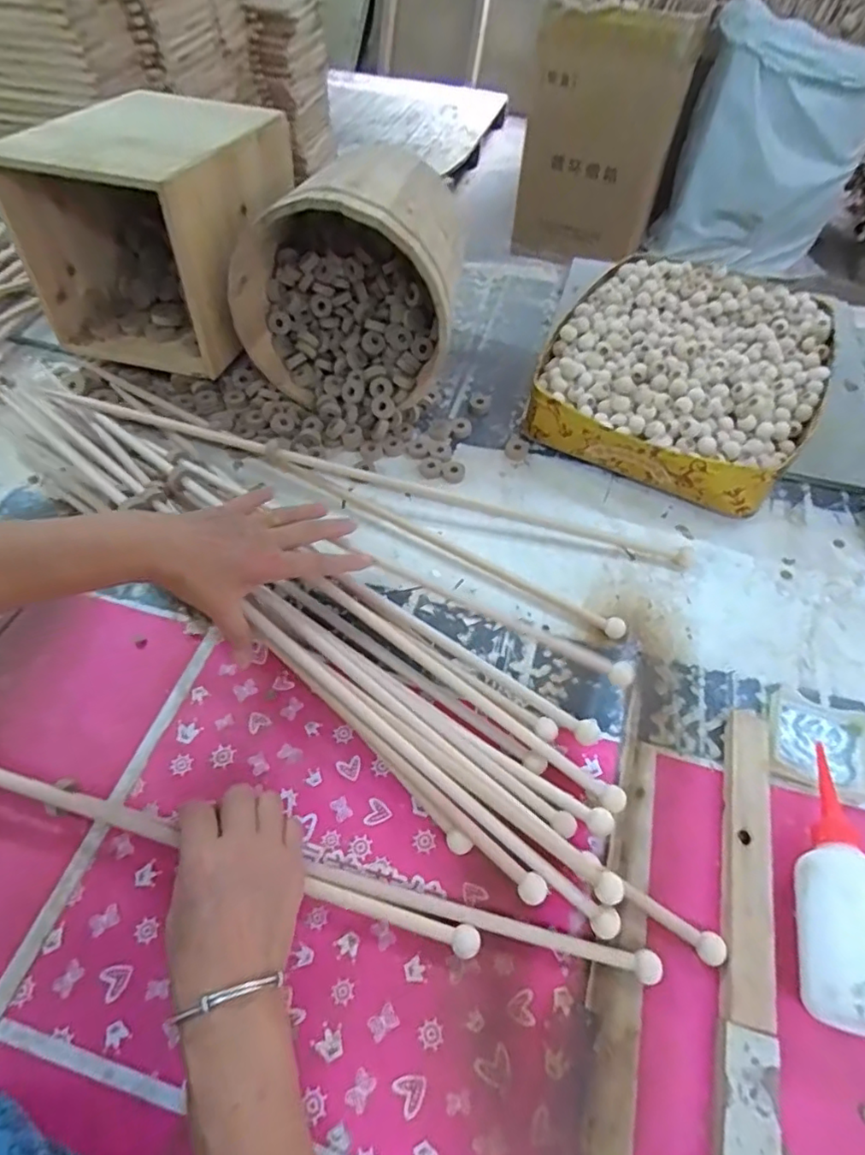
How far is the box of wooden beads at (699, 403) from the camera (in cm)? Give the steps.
Opposite edges: (558, 325), (815, 423)
Actual span ≈ 33.1 cm
Span in the image = √((815 - 558)² + (423 - 325)²) = 275 px
Focal length ≈ 570 px
Distance from the camera = focal length · actual span / span in the image = 570 · 33.1 / 275 = 68.6 cm
